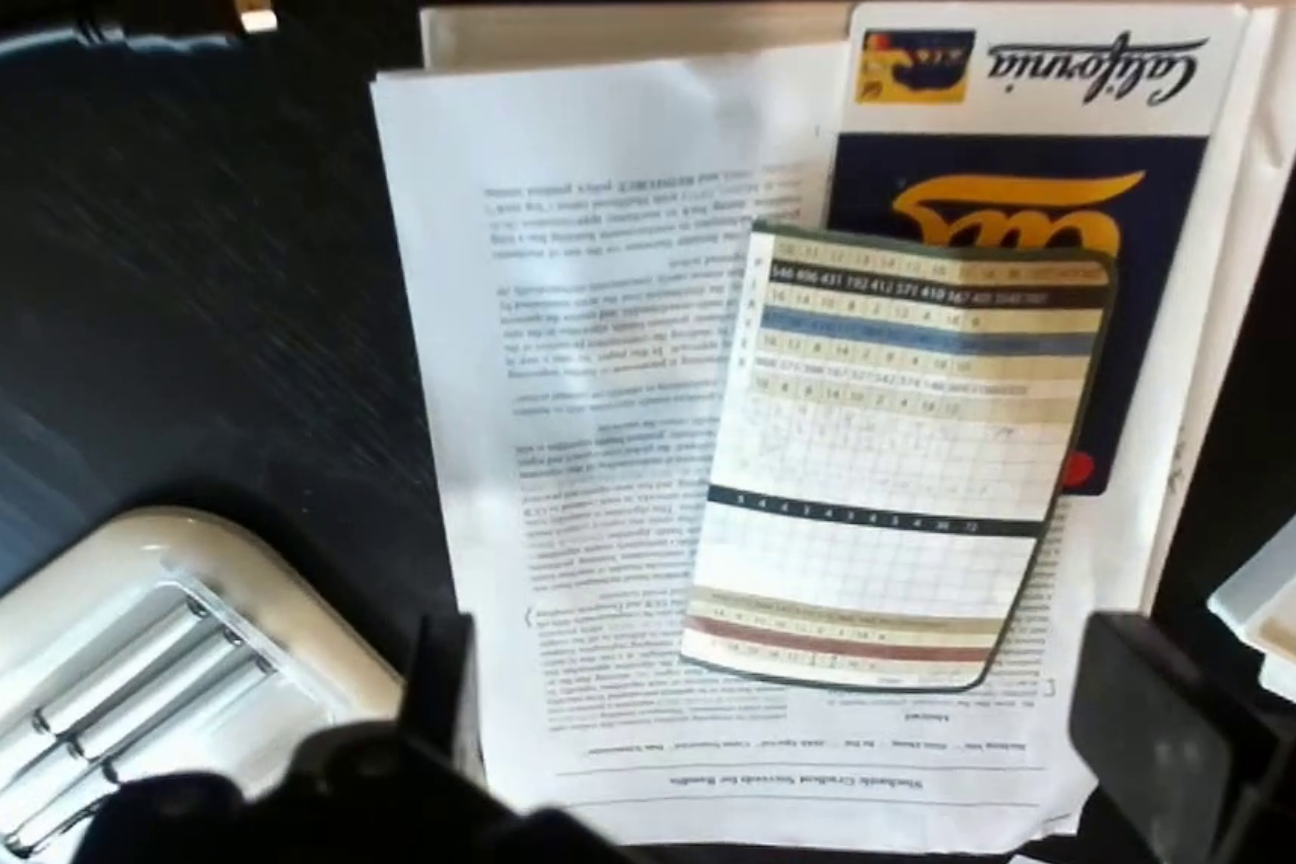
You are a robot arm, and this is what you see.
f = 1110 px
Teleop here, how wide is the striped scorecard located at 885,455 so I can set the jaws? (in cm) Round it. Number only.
10
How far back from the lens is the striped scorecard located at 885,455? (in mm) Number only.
319
